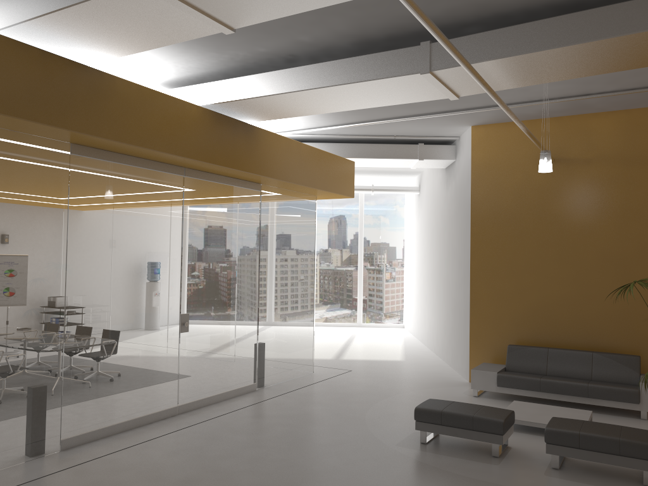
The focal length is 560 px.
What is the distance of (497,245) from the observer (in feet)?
31.5

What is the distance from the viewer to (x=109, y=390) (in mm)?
6485

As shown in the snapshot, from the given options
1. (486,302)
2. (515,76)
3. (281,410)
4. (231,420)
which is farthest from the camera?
(486,302)

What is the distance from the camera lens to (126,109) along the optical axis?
6.07 metres

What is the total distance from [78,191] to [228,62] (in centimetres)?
240

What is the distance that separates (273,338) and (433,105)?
4530mm

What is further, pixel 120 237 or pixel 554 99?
pixel 554 99

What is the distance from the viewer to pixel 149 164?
6.99 meters

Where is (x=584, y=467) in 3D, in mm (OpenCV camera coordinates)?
(2662, 2293, 5737)

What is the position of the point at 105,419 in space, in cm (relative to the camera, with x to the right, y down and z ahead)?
(-250, 203, 644)

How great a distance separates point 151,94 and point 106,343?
9.48 ft

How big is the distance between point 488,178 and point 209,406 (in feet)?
19.4

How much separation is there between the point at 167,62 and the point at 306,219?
4.02 meters

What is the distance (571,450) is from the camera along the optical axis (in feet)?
18.3

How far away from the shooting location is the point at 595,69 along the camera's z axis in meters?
5.70

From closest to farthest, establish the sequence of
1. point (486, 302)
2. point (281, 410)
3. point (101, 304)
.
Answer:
point (101, 304)
point (281, 410)
point (486, 302)

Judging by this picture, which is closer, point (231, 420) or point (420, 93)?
point (420, 93)

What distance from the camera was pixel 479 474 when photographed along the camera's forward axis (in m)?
5.49

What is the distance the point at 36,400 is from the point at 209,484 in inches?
80.9

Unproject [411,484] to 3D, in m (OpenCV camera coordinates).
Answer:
(0.81, 2.24, 5.21)

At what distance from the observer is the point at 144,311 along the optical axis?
22.8 feet

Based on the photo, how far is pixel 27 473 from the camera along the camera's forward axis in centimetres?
532

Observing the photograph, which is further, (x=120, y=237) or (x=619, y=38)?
(x=120, y=237)
